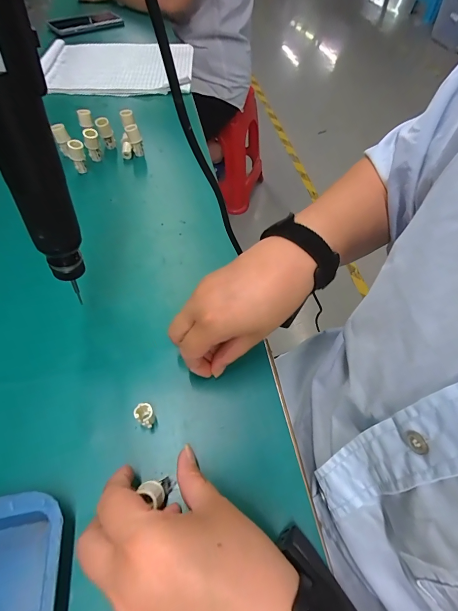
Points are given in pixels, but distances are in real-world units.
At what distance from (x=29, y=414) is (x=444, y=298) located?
31.6cm

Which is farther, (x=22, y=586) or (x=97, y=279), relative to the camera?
(x=97, y=279)

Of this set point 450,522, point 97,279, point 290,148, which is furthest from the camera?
point 290,148

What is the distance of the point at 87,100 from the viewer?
1.915 feet

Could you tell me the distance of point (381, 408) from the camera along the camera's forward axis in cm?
18.2

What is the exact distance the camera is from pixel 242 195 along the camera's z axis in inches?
55.77

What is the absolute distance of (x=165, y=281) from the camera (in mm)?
368

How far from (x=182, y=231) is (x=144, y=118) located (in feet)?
1.259

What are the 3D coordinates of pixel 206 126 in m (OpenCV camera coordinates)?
(-0.073, -0.605, 1.075)

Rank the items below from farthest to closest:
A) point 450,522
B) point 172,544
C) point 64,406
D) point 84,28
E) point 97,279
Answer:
point 84,28 > point 97,279 > point 64,406 > point 172,544 > point 450,522

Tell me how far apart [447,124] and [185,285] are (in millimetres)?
282

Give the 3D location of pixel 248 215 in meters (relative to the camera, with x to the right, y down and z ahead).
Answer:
(0.112, -0.503, 1.766)

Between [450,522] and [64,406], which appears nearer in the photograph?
[450,522]

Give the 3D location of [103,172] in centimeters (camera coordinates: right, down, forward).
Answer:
(-18.1, -19.2, 47.1)

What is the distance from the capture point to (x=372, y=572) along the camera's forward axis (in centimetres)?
22.5

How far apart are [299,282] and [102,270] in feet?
0.732

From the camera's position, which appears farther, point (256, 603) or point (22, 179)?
point (22, 179)

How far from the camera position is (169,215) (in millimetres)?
417

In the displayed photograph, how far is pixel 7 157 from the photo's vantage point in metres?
0.197

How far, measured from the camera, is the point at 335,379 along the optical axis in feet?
0.966

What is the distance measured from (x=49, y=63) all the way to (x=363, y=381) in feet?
2.602

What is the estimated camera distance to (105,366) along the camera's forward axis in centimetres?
31.5

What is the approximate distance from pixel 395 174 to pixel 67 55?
71.9 centimetres
